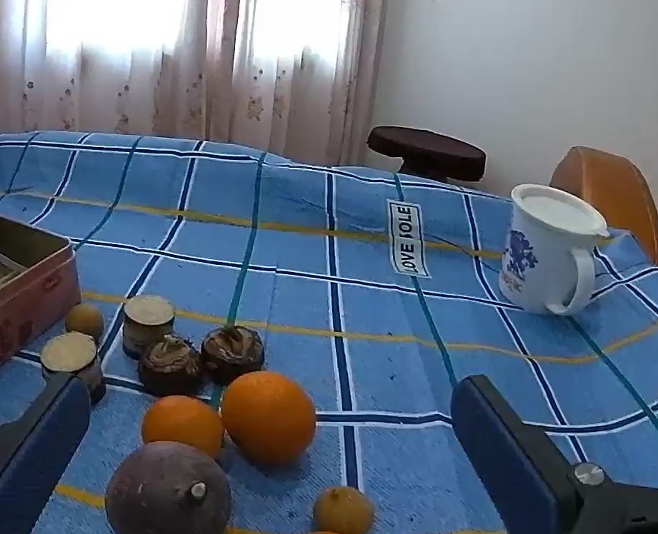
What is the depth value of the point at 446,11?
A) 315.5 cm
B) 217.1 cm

B)

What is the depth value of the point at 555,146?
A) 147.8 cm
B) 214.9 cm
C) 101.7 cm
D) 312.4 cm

B)

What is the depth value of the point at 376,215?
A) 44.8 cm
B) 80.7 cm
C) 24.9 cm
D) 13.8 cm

A)

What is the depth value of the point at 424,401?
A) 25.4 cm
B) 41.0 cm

A)

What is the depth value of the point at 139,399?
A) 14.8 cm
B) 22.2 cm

B)

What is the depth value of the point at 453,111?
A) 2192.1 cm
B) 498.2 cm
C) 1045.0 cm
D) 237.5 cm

D)

